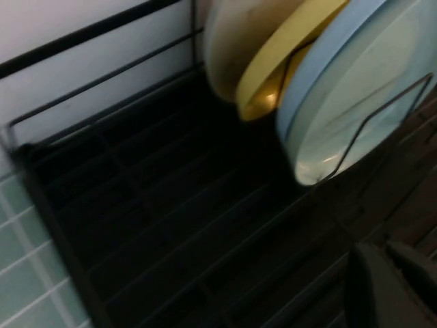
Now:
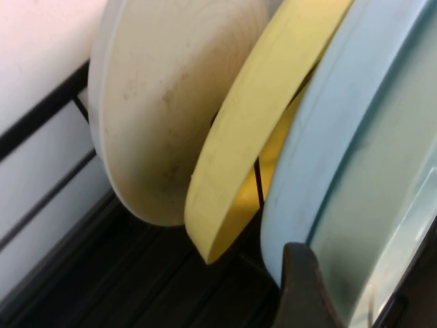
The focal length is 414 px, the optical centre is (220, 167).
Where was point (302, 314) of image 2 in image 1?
on the gripper
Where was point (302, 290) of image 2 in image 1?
on the gripper
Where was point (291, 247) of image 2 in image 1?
on the gripper
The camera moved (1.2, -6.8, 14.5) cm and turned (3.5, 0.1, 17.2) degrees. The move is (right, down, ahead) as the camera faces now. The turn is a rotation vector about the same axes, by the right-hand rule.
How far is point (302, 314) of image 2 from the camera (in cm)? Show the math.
Same point in image 1: it moves with the camera, so can't triangulate
Depth by eye ≈ 7.7 cm
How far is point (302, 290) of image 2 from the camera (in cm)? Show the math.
Same point in image 1: it moves with the camera, so can't triangulate
Depth by eye ≈ 8.6 cm
